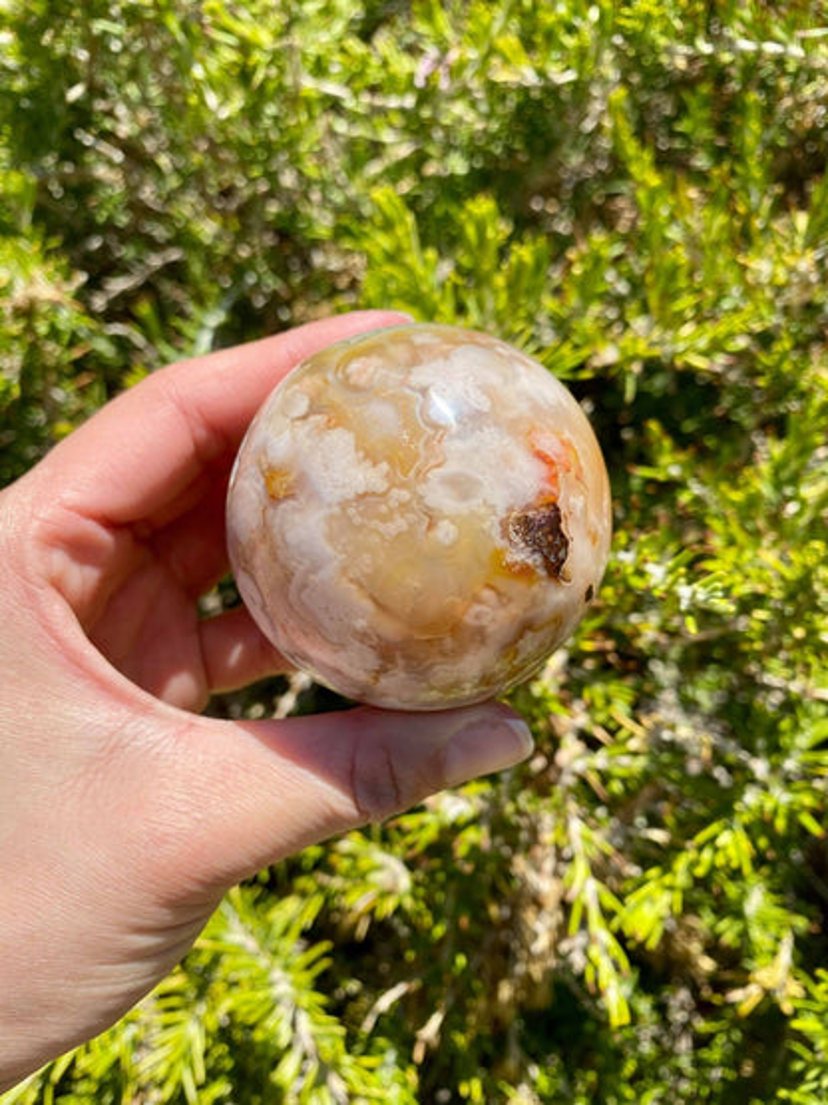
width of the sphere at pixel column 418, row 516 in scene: 2.7in
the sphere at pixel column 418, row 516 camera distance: 10.4in
